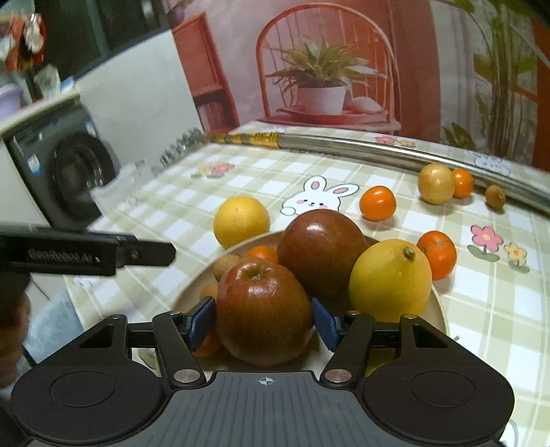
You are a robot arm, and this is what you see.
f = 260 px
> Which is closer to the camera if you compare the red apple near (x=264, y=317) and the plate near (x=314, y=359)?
the red apple
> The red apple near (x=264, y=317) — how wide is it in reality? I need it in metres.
0.048 meters
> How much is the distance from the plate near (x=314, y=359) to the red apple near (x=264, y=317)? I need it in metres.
0.062 meters
